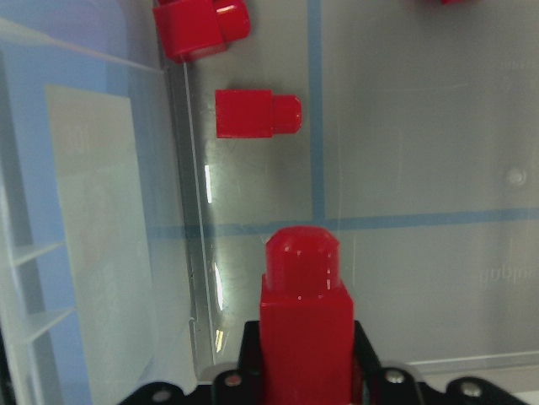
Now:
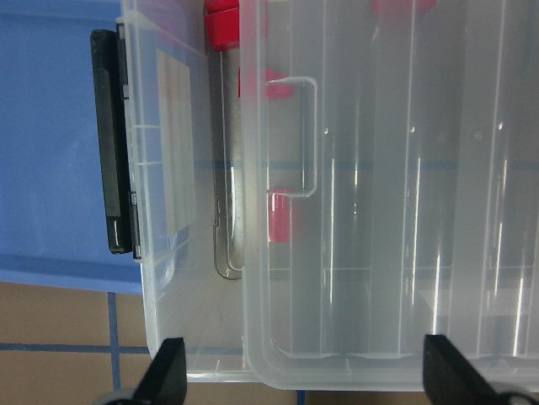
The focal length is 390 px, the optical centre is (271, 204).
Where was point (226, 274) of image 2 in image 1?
hidden
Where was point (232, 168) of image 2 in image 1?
[213, 235]
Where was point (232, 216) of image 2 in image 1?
[216, 299]
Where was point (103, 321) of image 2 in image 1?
out of view
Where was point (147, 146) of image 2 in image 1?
[35, 291]
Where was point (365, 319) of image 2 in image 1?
out of view
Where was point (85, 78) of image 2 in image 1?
out of view
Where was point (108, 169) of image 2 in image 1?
out of view
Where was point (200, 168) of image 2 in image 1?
[162, 251]
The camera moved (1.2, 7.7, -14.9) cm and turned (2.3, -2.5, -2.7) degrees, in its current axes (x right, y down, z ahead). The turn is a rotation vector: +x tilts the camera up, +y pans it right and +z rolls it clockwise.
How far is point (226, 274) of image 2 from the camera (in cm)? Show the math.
In image 1: hidden, so can't triangulate
Depth: about 48.0 cm
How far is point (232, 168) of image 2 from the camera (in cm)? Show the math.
In image 1: (213, 235)
Lens distortion: small
With the camera's turn undone = (213, 235) rotated by (-2.3, 2.5, 2.7) degrees = (228, 248)
Disparity in y = 248 - 168 = 80 px
Pixels from centre = 248 - 204 = 44 px
Depth = (focal length * move down - pixels from centre * move ahead) / disparity = (390 * 7.7 - 44 * (-14.9)) / 80 = (3003 - (-655.6)) / 80 = 3658.6 / 80 = 45.7 cm
